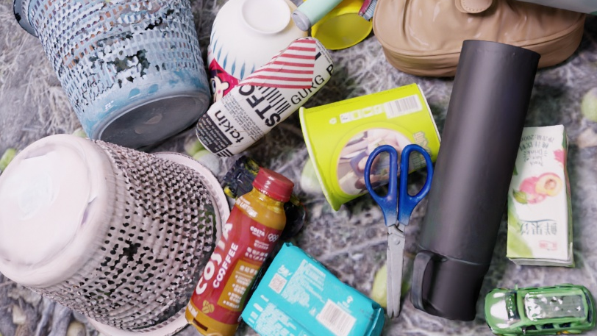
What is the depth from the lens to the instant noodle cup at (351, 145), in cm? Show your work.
Edges: (311, 162), (433, 117)
Real span across the view ≈ 13.0 cm
Apparent span = sqrt((433 - 311)^2 + (162 - 117)^2) = 130 px
Focal length ≈ 670 px
Distance from the camera = focal length * real span / apparent span = 670 * 13.0 / 130 = 67.0 cm
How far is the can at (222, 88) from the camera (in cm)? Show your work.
Edges: (219, 64), (253, 148)
Real span across the view ≈ 10.8 cm
Apparent span = sqrt((253 - 219)^2 + (148 - 64)^2) = 91 px
Distance from the camera = focal length * real span / apparent span = 670 * 10.8 / 91 = 79.5 cm
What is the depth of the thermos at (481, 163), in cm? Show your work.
Edges: (503, 43), (440, 317)
Real span across the view ≈ 24.8 cm
Apparent span = sqrt((503 - 440)^2 + (317 - 43)^2) = 281 px
Distance from the camera = focal length * real span / apparent span = 670 * 24.8 / 281 = 59.1 cm
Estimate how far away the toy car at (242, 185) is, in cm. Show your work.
Edges: (227, 170), (302, 230)
Real span across the view ≈ 10.6 cm
Apparent span = sqrt((302 - 227)^2 + (230 - 170)^2) = 96 px
Distance from the camera = focal length * real span / apparent span = 670 * 10.6 / 96 = 74.0 cm
